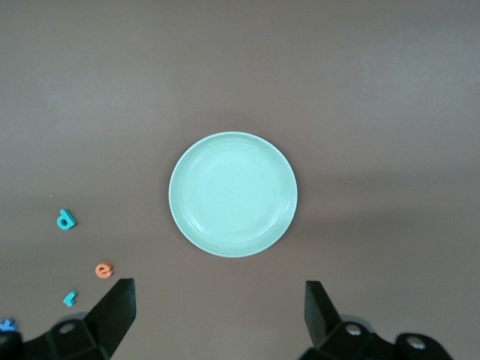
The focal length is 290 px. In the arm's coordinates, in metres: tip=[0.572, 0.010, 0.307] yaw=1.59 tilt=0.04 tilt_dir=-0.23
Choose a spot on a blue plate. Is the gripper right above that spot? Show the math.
Blue plate: at (232, 191)
Spot straight below the gripper: (235, 189)
Gap right in the picture: about -0.004 m
Gap up in the picture: about -0.004 m
Picture right, in the arm's axes = (cos(yaw), sin(yaw)) = (cos(1.59), sin(1.59)) = (-0.019, 1.000)
Picture up, in the arm's axes = (-sin(yaw), cos(yaw)) = (-1.000, -0.019)
Move = gap right * picture right + gap up * picture up = -0.004 * (-0.019, 1.000) + (-0.004) * (-1.000, -0.019) = (0.004, -0.004) m
Target = tip + move = (0.572, 0.010) + (0.004, -0.004) = (0.576, 0.006) m
Length of the move = sqrt(0.004^2 + (-0.004)^2) = 0.006 m
Lined up (within 0.02 m)? 0.006 < 0.02, so yes
